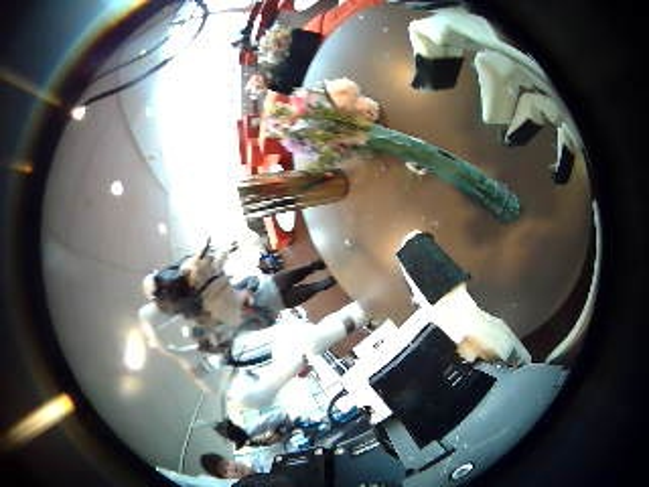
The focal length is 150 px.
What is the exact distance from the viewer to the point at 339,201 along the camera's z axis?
1.474ft

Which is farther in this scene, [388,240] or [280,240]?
[280,240]

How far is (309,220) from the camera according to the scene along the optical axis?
665 mm

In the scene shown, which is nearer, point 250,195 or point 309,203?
point 250,195

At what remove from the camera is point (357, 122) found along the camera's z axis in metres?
0.24

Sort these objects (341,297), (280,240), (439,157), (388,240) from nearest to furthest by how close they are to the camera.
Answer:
(439,157), (388,240), (341,297), (280,240)

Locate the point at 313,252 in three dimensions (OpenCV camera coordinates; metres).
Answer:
(-0.117, 0.226, 2.727)

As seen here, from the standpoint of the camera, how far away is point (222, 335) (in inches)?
8.96

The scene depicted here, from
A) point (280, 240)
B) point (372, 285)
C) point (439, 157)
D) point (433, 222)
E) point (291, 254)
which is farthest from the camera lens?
point (291, 254)

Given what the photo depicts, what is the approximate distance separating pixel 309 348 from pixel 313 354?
28mm

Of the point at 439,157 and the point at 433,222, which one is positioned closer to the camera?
the point at 439,157

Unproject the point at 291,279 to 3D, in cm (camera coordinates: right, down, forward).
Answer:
(-31.5, 42.7, 163.3)

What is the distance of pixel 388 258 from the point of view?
0.35 metres

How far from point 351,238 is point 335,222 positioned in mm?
84

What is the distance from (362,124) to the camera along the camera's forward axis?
239 millimetres

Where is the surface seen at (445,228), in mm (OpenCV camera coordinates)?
(214, -20, 215)

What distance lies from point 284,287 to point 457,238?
153.0cm

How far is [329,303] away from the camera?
2.73 m

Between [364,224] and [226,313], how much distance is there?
1.256 ft

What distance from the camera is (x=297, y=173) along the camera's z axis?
1.129 ft

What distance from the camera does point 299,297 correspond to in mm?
1579

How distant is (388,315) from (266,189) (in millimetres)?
459

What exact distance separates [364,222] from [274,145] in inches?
63.86
